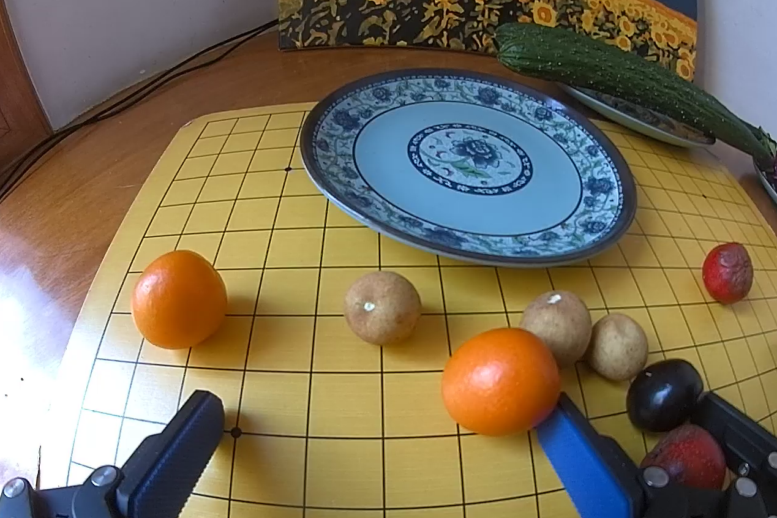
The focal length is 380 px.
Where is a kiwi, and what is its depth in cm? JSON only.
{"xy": [382, 305], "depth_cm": 11.0}
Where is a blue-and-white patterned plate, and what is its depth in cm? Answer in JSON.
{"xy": [471, 167], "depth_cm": 17.8}
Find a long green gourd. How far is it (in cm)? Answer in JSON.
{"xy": [553, 54], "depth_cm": 20.3}
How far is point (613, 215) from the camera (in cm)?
14.5
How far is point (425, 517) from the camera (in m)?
0.092
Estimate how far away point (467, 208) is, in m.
0.159
